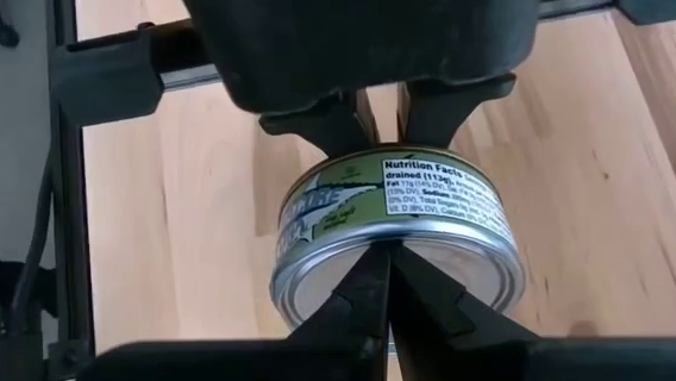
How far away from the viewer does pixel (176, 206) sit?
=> 22.7 centimeters
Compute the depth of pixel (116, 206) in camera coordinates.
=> 23.4 centimeters
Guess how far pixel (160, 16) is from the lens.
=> 25.8 centimeters
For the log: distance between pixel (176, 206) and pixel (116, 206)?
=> 4.0 centimeters
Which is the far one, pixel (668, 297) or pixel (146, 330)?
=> pixel (146, 330)
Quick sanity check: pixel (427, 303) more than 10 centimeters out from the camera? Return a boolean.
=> false
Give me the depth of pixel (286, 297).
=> 12.1 centimeters
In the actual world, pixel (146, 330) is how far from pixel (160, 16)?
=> 19.6 centimeters
